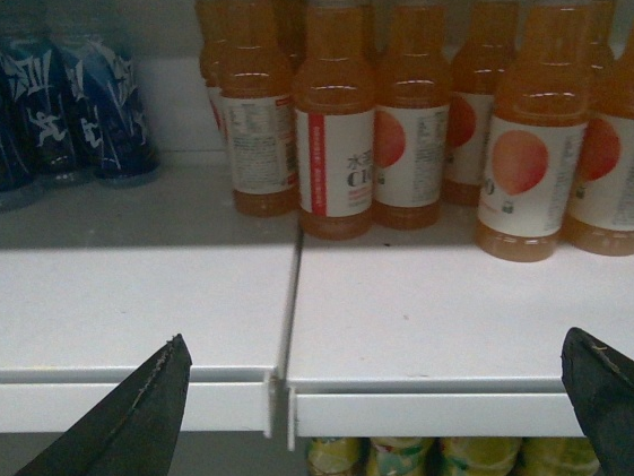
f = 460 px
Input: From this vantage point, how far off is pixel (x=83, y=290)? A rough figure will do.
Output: 33 centimeters
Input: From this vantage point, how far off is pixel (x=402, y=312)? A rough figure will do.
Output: 30 centimeters
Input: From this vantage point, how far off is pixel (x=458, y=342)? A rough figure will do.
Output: 27 centimeters
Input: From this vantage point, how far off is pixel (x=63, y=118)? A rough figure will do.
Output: 48 centimeters
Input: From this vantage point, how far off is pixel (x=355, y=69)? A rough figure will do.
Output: 34 centimeters
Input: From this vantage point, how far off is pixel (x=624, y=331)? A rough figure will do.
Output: 28 centimeters
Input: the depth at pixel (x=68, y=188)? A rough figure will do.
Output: 50 centimeters
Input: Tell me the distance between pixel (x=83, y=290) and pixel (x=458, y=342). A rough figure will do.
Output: 26 centimeters
